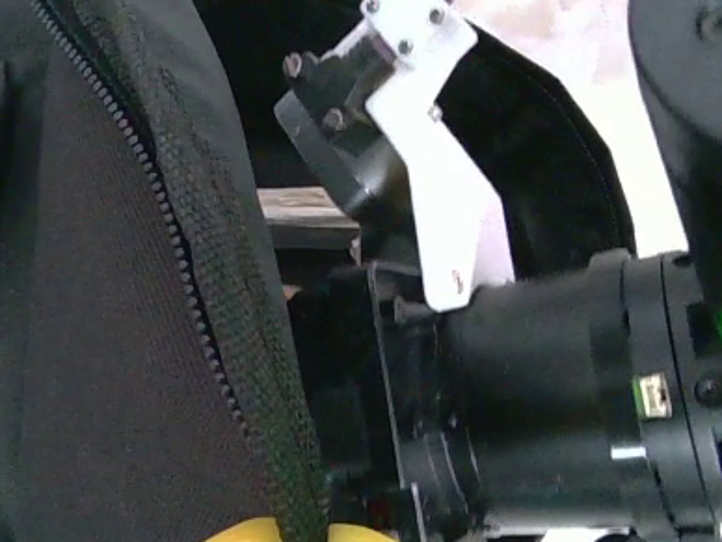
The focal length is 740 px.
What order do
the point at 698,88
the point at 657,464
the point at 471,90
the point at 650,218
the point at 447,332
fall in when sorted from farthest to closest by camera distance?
the point at 650,218, the point at 471,90, the point at 447,332, the point at 657,464, the point at 698,88

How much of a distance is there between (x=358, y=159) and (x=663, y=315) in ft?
0.256

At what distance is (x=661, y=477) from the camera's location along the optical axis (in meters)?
0.139

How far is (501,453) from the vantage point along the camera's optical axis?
0.151m

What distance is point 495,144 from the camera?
0.280 m

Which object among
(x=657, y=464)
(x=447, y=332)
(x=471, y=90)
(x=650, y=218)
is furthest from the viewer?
(x=650, y=218)

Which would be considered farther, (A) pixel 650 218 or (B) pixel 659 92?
(A) pixel 650 218

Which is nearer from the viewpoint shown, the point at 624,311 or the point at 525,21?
the point at 624,311

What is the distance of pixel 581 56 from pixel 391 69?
244 millimetres

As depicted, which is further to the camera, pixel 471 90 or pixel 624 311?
pixel 471 90

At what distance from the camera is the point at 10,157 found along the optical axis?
333 millimetres

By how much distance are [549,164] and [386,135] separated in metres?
0.119

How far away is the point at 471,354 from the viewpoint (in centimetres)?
15.6

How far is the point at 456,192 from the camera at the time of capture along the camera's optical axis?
0.557ft

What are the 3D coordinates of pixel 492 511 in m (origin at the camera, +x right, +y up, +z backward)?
(0.028, -0.051, -0.157)

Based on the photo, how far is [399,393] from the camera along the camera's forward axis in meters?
0.147

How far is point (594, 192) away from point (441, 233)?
0.406 feet

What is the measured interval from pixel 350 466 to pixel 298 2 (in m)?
0.202

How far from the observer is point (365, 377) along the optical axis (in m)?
0.144

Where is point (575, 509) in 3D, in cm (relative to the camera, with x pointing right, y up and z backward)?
(4.3, -4.8, -14.9)

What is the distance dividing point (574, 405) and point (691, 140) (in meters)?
0.077

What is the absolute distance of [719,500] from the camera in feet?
0.449

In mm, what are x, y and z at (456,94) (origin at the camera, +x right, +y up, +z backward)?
(35, 65, -274)
